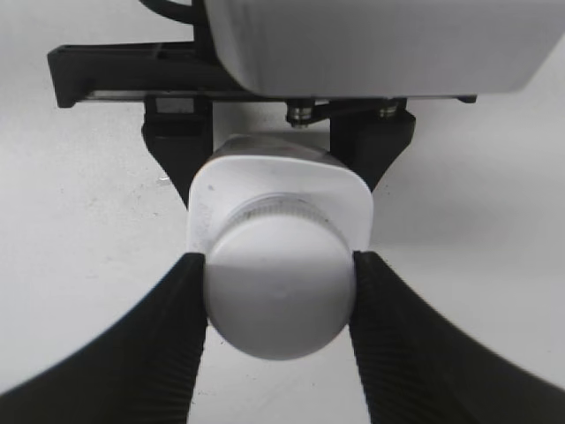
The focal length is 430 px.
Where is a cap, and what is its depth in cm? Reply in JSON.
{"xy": [280, 296], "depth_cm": 10.6}
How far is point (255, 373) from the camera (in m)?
0.245
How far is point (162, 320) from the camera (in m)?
0.085
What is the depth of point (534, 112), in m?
0.216
